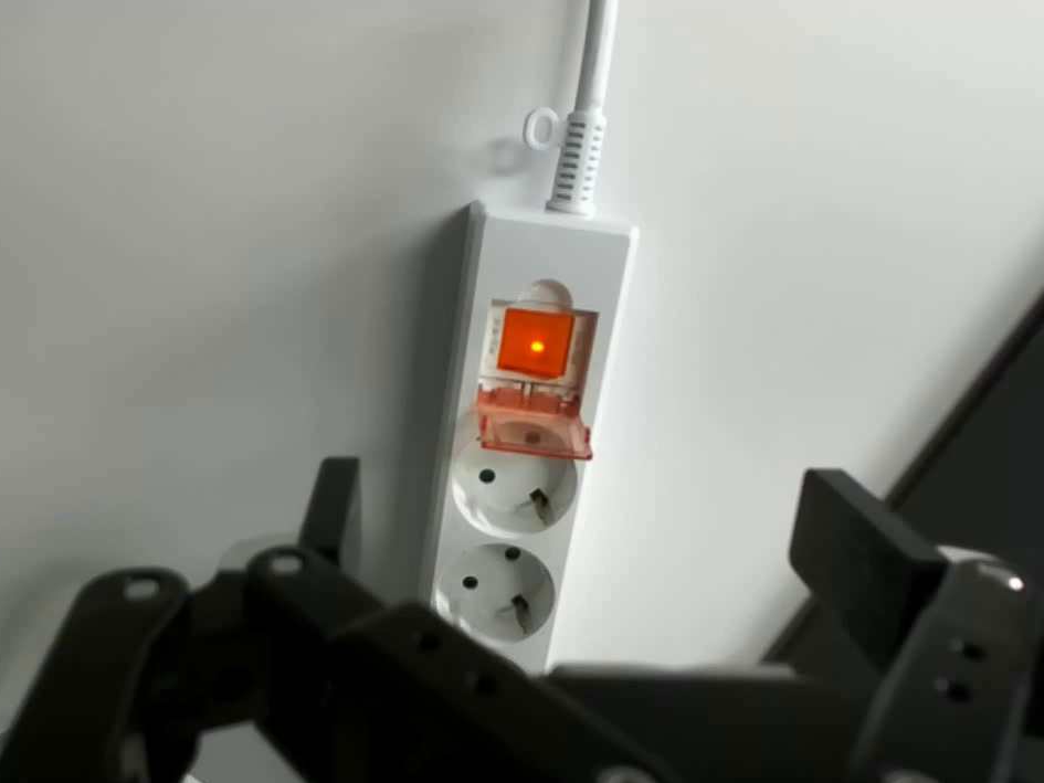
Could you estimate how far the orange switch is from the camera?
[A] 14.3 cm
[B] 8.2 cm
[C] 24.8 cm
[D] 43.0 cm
C
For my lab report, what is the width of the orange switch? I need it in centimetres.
2.1 cm
